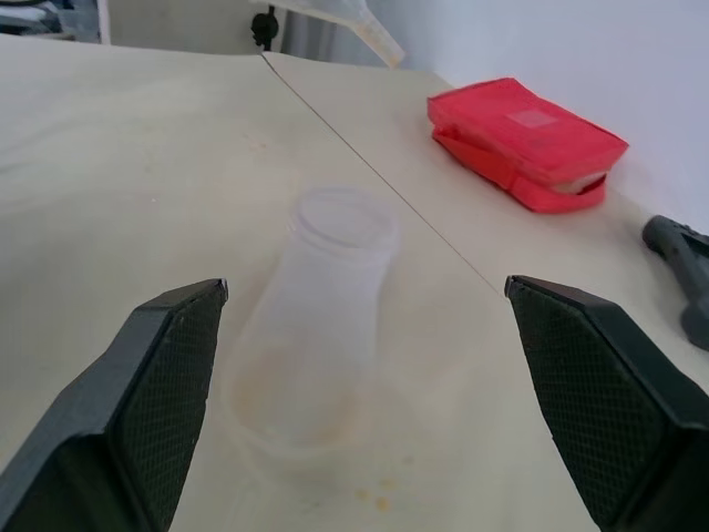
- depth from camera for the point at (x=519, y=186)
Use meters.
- roughly 0.563 meters
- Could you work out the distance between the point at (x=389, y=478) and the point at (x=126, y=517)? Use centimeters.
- roughly 20.8 centimeters
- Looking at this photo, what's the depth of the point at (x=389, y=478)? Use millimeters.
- roughly 243 millimeters
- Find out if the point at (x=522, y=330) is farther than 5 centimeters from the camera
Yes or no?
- yes
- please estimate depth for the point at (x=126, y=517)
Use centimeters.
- roughly 6.0 centimeters
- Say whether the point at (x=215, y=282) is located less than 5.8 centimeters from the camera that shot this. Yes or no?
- no
